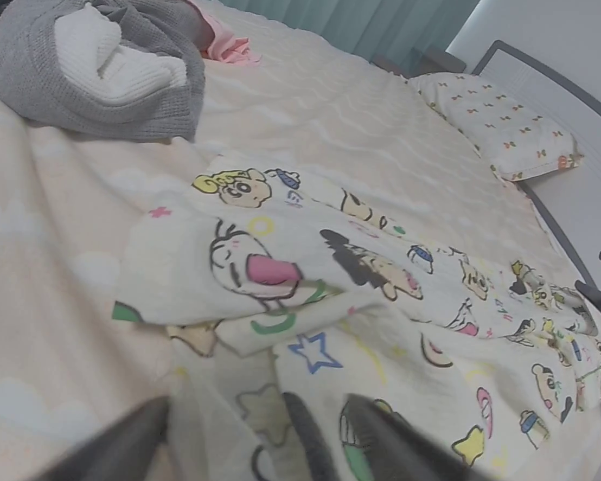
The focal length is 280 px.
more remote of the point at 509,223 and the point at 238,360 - the point at 509,223
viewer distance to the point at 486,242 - 353 mm
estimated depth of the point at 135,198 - 138 mm
